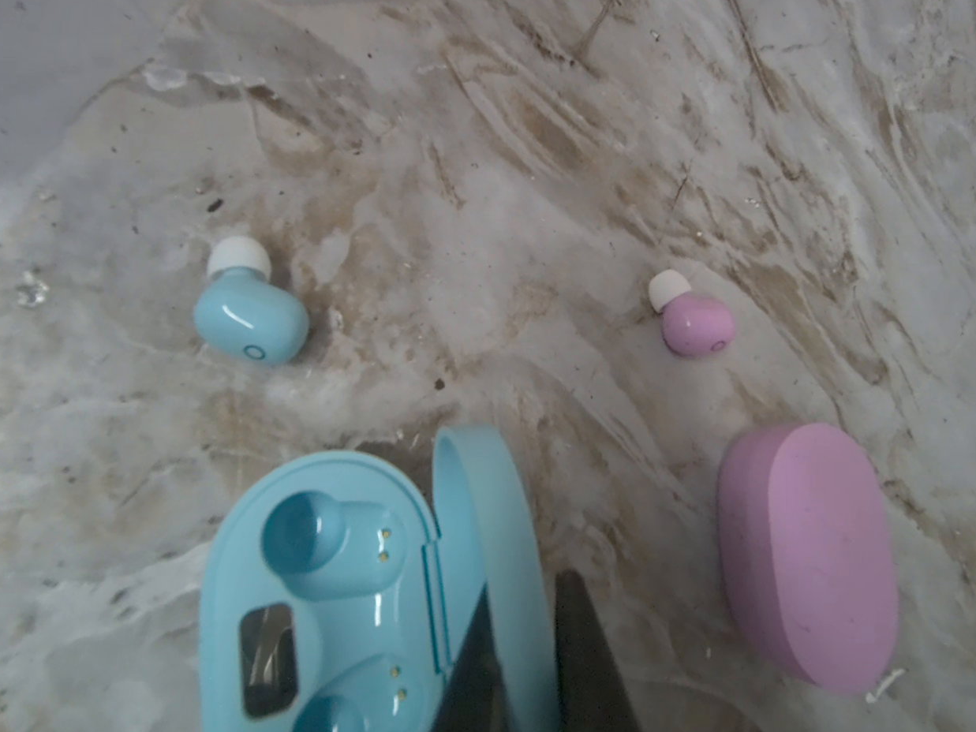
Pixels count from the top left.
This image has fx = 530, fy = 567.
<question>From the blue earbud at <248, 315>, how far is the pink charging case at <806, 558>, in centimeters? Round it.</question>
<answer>Approx. 14 cm.</answer>
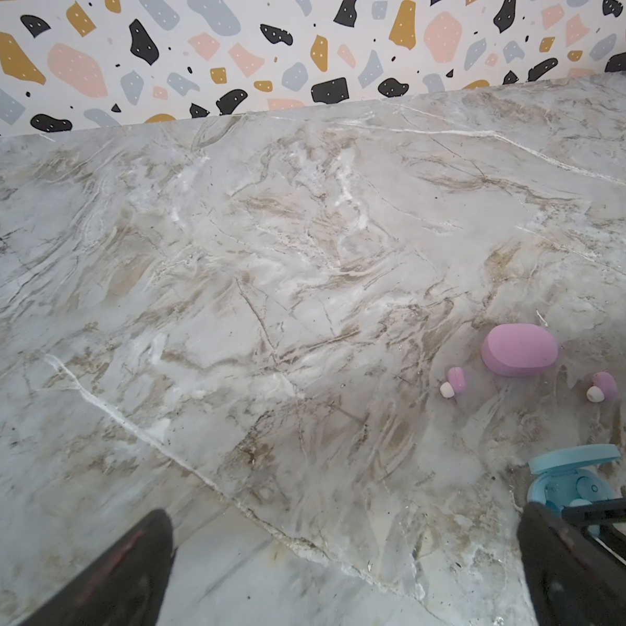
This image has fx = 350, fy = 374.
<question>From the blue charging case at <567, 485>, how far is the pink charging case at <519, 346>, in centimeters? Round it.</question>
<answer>Approx. 10 cm.</answer>
